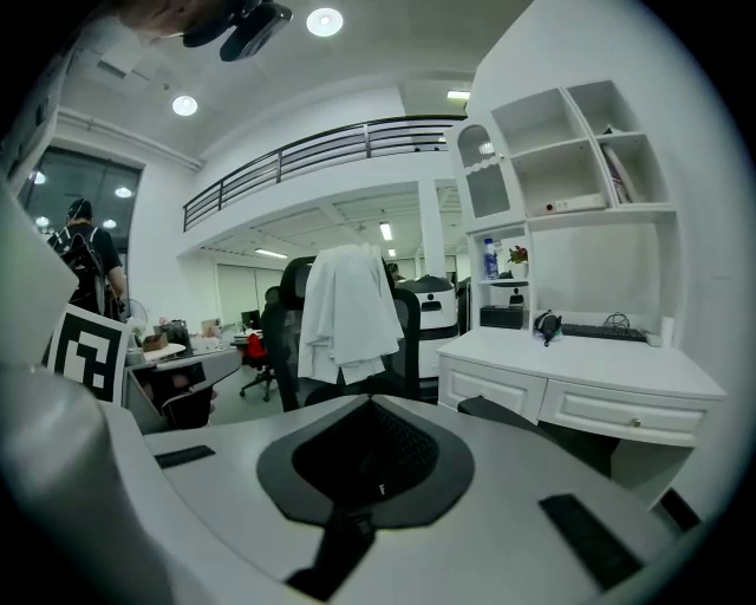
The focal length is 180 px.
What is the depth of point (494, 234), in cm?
76.4
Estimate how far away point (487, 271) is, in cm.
81.7
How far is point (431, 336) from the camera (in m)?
1.44
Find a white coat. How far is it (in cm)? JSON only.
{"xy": [349, 313], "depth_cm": 47.9}
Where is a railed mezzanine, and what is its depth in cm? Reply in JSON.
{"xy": [318, 155], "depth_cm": 226.4}
